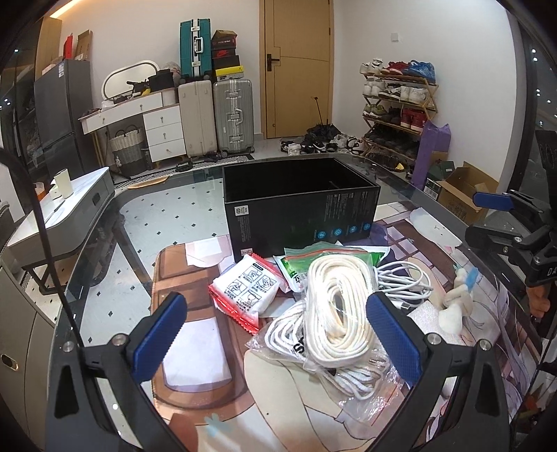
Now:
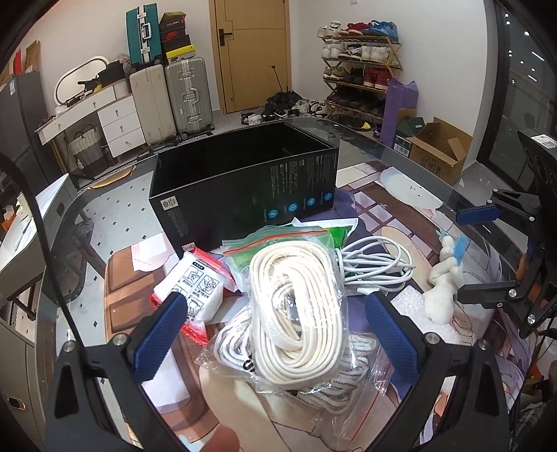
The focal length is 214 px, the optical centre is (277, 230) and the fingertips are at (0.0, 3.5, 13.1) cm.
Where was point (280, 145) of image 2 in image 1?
[328, 178]
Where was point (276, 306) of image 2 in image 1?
[329, 300]
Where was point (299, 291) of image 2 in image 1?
[347, 292]
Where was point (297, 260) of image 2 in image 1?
[346, 270]
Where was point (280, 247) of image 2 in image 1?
[333, 257]
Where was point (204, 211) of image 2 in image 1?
[268, 223]
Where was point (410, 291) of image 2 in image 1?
[427, 305]
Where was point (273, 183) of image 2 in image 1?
[327, 209]
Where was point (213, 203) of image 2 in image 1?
[277, 218]
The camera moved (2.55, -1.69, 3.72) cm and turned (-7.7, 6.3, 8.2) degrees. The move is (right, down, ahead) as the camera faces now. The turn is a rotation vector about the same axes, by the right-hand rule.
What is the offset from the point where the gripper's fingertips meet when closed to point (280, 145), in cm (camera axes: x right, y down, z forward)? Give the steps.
Match in image 1: (328, 178)
Lens distortion: too large to triangulate
Depth ≈ 28.2 cm
Right of the camera ≈ 0.5 cm
Down from the camera ≈ -11.9 cm
From the fingertips = (right, down, depth) − fingertips = (0.5, -11.9, 28.2) − (0.0, 3.5, 13.1) = (0.5, -15.4, 15.1) cm
Would closing now pinch that exact spot? no
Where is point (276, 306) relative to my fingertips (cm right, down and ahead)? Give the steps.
Match in image 1: (329, 300)
Lens distortion: small
Without the rotation = (329, 300) rotated by (7.7, -6.3, -8.2) degrees = (310, 262)
Disparity in y = 262 − 306 = -44 px
Pixels from centre = 262 − 230 = 32 px
Depth = (focal length × move down − pixels from centre × move ahead) / disparity = (214 × (-1.69) − 32 × 3.72) / (-44) = (-361.66 − 119.04) / (-44) = -480.7 / (-44) = 10.9 cm
Right of the camera = (x − centre x) × depth / focal length = (276 − 277) × 10.9 / 214 = -0.1 cm
Down from the camera = (y − centre y) × depth / focal length = (306 − 230) × 10.9 / 214 = 3.9 cm
From the fingertips = (right, down, depth) − fingertips = (-0.1, 3.9, 10.9) − (0.0, 3.5, 13.1) = (-0.1, 0.4, -2.2) cm
Would closing now pinch that exact spot? yes
